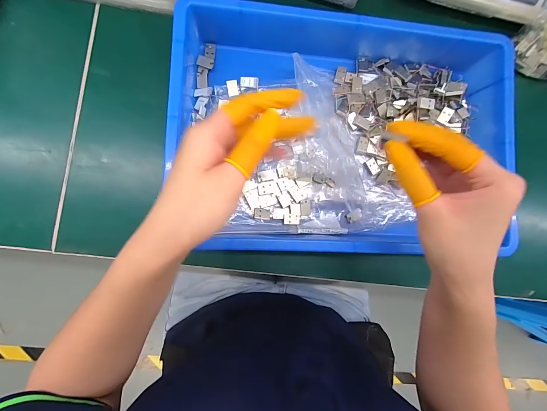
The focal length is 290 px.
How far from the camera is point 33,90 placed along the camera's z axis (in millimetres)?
319

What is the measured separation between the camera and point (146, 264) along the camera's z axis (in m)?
0.19

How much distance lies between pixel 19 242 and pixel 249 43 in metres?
0.33

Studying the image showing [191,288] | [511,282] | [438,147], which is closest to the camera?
[438,147]

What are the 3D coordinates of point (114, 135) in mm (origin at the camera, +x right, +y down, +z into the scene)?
(-174, -77, 322)

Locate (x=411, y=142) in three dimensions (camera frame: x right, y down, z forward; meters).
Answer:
(0.102, -0.047, 0.212)

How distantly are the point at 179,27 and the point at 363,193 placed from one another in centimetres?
26.2

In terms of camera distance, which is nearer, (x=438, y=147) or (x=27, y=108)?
(x=438, y=147)

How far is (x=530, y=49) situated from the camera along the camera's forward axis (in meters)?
0.35

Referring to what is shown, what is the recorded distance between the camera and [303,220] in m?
0.34

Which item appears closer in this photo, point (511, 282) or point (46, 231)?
point (46, 231)

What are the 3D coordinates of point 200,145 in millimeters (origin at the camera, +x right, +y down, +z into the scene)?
(-46, -38, 186)

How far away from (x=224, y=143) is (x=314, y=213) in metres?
0.17

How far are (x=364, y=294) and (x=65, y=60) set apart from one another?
57.1 cm

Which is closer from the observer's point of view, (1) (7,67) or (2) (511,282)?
(1) (7,67)

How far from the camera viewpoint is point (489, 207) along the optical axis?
0.19m

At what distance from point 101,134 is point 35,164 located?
2.87 inches

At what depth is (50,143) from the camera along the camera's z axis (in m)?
0.32

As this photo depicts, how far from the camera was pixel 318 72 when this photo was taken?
341 mm

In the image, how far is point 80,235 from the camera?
0.32m

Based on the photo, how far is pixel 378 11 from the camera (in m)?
0.39

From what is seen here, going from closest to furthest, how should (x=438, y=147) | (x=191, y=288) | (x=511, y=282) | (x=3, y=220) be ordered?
1. (x=438, y=147)
2. (x=3, y=220)
3. (x=511, y=282)
4. (x=191, y=288)
